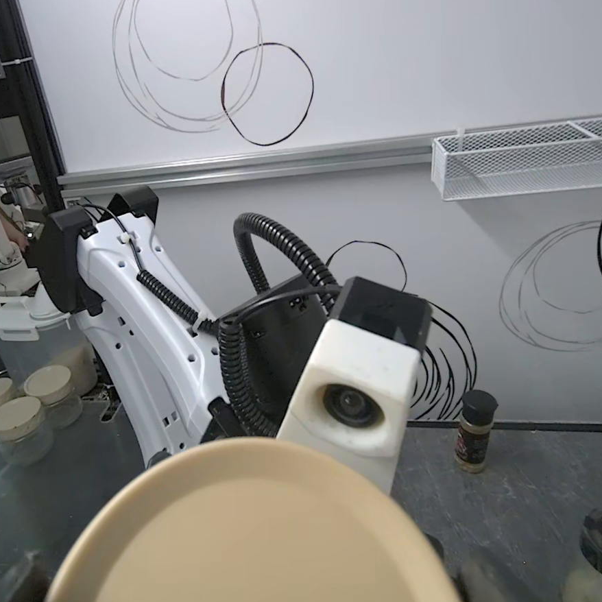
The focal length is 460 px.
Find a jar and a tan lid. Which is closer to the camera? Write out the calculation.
Jar: at (48, 384), depth ≈ 79.7 cm
Tan lid: at (254, 596), depth ≈ 7.6 cm
Compare the depths: 7.6 < 79.7
Closer: tan lid
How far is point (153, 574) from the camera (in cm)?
7.9
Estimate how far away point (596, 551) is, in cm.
41.4
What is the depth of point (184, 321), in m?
0.348
